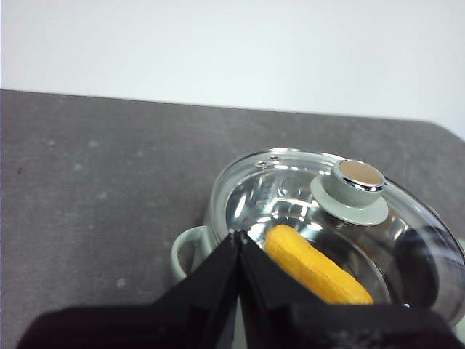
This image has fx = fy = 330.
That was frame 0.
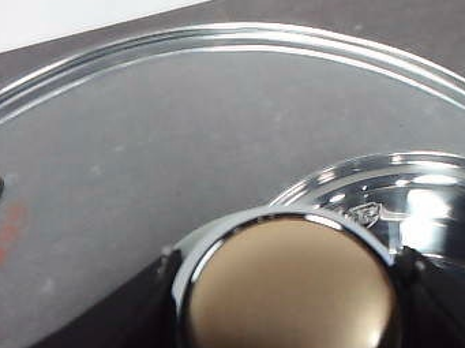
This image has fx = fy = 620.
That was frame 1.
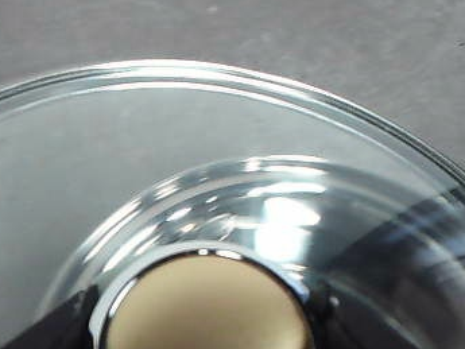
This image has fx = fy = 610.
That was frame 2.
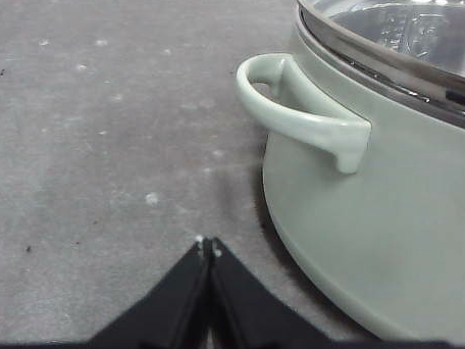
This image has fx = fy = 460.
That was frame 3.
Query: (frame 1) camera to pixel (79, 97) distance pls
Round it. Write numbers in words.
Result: Twenty centimetres
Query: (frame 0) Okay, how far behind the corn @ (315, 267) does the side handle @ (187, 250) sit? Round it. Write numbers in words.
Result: Nine centimetres
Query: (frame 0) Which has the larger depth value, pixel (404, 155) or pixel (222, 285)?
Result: Pixel (404, 155)
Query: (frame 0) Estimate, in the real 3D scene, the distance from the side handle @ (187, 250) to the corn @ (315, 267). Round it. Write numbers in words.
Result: Seventeen centimetres
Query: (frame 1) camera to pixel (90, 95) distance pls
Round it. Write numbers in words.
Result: Twenty centimetres
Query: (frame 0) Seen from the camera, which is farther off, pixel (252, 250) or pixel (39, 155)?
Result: Pixel (39, 155)
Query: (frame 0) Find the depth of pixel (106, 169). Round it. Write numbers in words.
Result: Fifty-three centimetres
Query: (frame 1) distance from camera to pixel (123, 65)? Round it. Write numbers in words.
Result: Twenty centimetres
